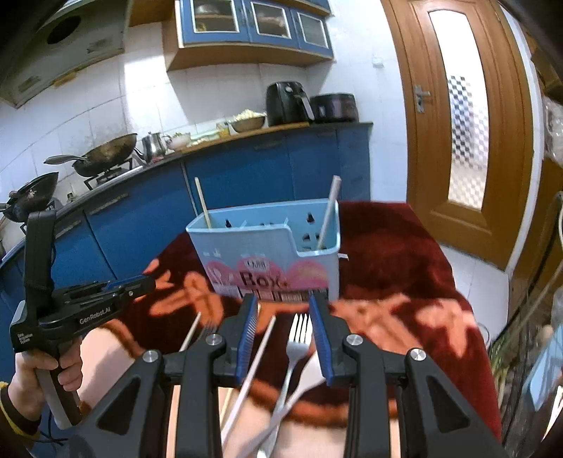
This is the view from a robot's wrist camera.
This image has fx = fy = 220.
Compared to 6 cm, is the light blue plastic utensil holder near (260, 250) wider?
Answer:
Yes
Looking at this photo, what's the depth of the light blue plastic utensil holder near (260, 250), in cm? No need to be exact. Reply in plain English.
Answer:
Its depth is about 24 cm.
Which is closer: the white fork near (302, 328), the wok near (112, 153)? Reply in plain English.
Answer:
The white fork is closer.
